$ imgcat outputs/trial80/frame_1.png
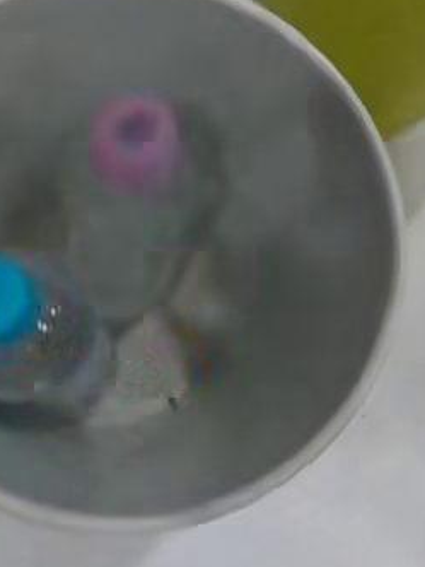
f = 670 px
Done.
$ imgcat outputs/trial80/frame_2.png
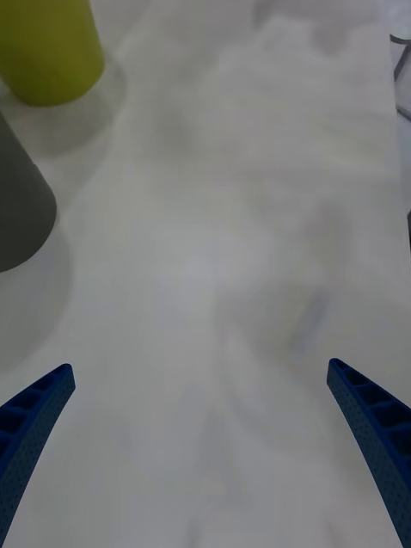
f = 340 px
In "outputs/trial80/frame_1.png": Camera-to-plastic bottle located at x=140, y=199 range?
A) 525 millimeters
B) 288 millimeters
B
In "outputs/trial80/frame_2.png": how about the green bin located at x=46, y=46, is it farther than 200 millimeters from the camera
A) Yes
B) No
A
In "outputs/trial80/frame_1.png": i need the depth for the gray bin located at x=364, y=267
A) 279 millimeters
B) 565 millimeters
A
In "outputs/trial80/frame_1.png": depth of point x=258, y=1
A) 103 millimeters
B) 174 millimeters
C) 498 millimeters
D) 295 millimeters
C
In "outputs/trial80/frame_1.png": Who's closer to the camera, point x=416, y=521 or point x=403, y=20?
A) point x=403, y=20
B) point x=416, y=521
A
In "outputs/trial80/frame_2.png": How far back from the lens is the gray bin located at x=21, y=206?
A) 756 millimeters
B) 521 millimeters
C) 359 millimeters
C
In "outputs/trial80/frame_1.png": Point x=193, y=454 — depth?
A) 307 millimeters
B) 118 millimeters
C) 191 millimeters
A
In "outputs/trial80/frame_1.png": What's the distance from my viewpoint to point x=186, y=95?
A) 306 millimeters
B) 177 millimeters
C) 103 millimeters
A
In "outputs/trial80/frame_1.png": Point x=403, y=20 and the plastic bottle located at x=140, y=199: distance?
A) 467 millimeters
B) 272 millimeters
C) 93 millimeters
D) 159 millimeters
D
